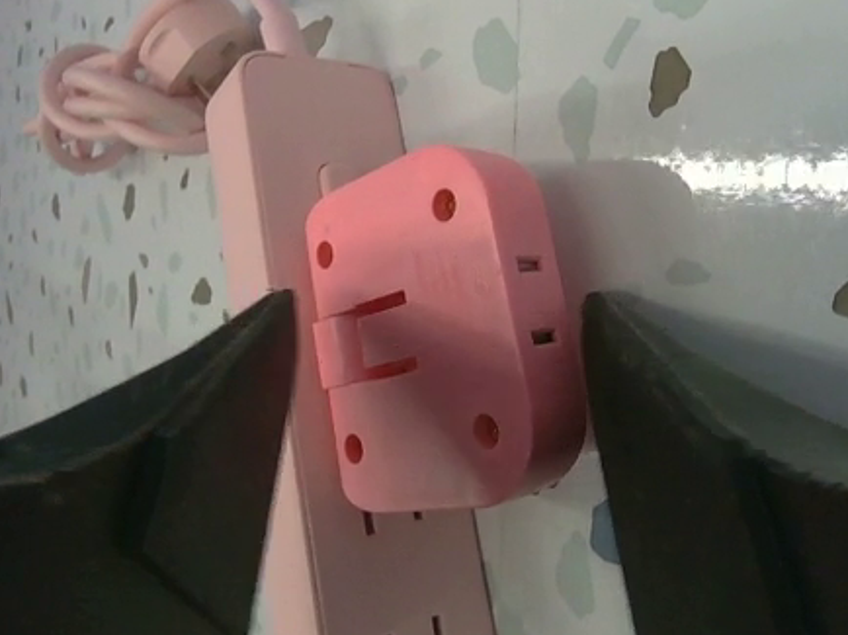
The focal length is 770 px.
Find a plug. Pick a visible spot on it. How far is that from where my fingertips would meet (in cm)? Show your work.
Where the fingertips would meet: at (438, 311), depth ≈ 14.9 cm
Plug: at (450, 364), depth ≈ 13.5 cm
Forward = object depth − fingertip depth = 13.5 − 14.9 = -1.4 cm
Right of the fingertips ≈ 0.2 cm
Down from the fingertips ≈ 0.8 cm
Straight-line distance = √(forward² + right² + down²) = √((-1.4)² + 0.2² + 0.8²) = 1.6 cm
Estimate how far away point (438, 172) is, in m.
0.14
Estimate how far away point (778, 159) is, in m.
0.12
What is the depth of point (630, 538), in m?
0.11
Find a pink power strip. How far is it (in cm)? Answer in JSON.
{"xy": [376, 596], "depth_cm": 15.9}
